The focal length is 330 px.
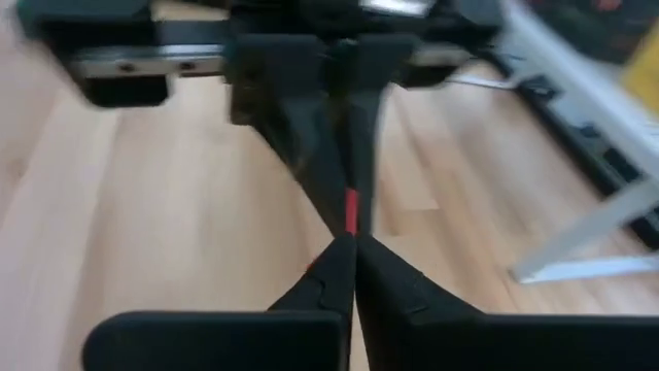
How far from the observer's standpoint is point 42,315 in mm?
174

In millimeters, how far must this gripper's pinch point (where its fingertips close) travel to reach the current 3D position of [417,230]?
189

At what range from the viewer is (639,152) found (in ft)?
0.64

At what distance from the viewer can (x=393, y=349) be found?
6.3 centimetres

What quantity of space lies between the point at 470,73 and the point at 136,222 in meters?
0.50

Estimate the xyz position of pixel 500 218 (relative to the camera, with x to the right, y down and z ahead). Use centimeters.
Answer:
(17.1, 3.0, 32.5)

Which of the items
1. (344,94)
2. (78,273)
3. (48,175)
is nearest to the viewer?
(344,94)

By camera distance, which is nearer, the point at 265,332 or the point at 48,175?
the point at 265,332

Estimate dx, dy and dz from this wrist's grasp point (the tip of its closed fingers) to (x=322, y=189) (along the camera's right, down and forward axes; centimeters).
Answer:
(-1.2, -1.8, 1.4)

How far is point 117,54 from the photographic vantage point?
0.377 ft

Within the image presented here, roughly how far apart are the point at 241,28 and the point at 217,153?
17.0 centimetres

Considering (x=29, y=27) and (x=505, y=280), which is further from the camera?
(x=505, y=280)

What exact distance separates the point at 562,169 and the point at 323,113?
16.46 inches

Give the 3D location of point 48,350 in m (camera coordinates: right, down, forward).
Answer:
(-0.139, 0.081, 0.166)

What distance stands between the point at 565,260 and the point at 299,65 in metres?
0.33

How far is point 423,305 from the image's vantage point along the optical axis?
6.0 cm

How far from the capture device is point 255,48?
4.31 inches

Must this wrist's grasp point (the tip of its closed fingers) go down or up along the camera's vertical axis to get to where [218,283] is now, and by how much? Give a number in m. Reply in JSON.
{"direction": "down", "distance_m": 0.042}

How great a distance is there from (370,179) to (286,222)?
0.14 m

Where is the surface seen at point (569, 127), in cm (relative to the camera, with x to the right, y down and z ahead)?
(33.5, -8.4, 45.5)

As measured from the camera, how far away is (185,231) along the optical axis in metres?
0.23

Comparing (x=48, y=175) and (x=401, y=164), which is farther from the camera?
(x=401, y=164)

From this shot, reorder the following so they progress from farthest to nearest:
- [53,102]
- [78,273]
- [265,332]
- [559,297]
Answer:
[559,297], [53,102], [78,273], [265,332]

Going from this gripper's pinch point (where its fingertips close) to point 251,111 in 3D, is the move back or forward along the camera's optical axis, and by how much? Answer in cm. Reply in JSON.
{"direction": "forward", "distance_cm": 3.3}

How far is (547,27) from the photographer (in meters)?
0.29

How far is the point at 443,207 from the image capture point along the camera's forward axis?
0.31 m

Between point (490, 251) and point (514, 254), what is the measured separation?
0.03 metres
